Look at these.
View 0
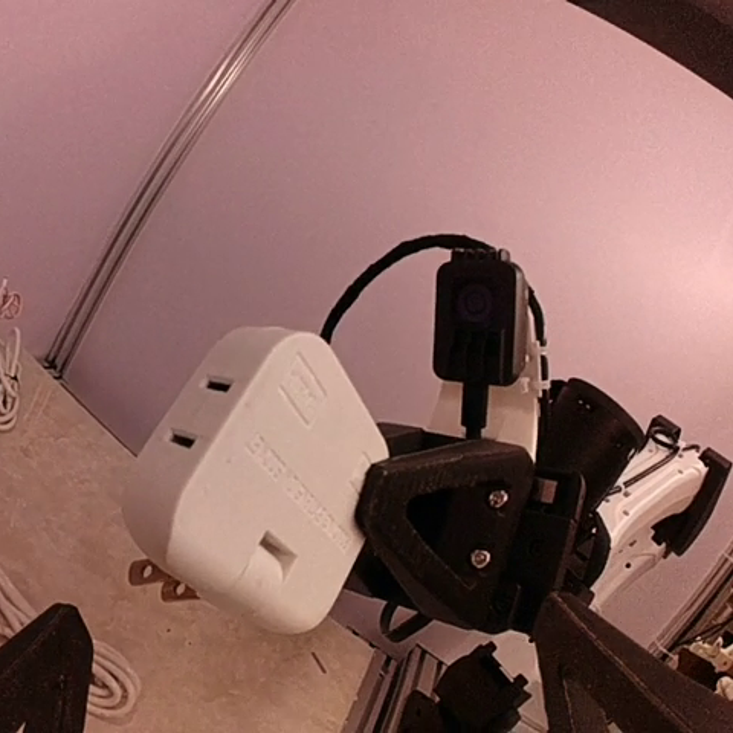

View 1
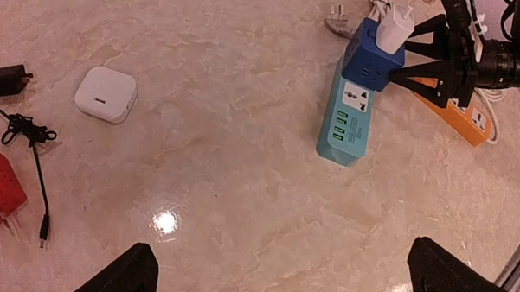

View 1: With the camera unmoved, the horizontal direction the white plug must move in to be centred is left.
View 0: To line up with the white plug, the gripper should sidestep left.
